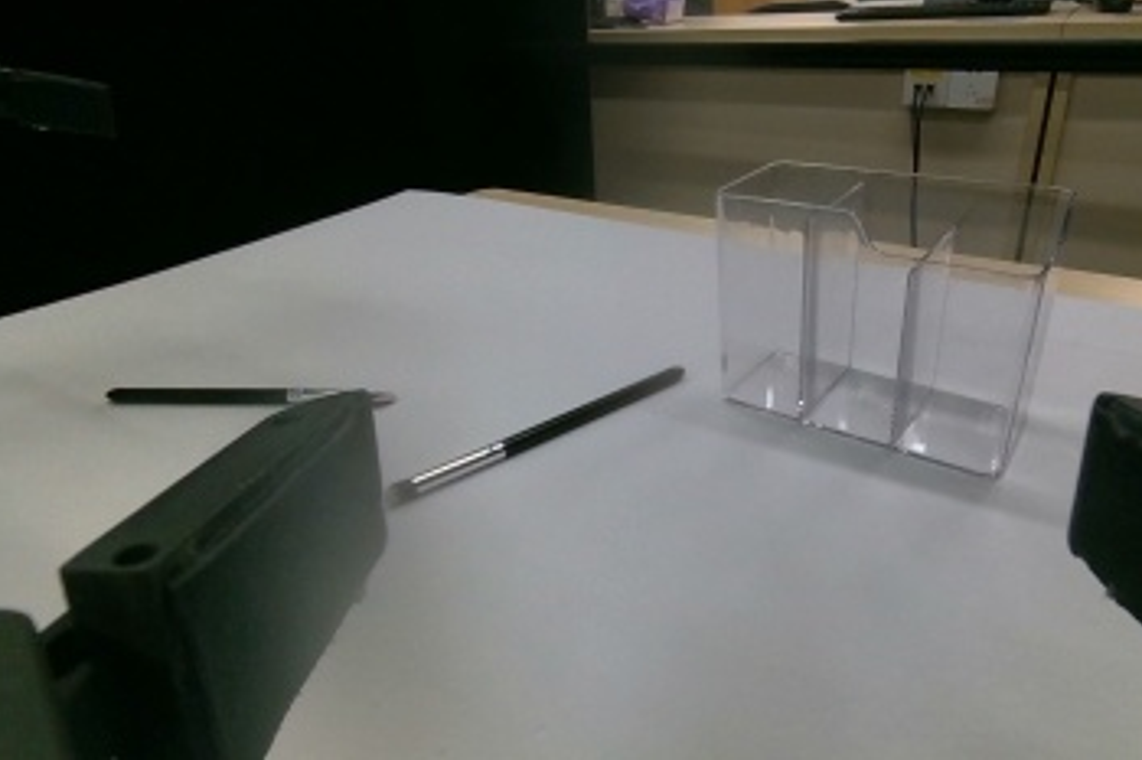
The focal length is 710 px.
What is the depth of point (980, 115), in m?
1.38
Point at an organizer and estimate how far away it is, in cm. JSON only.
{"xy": [885, 265], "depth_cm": 26.2}
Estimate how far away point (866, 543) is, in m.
0.25
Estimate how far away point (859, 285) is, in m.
0.27
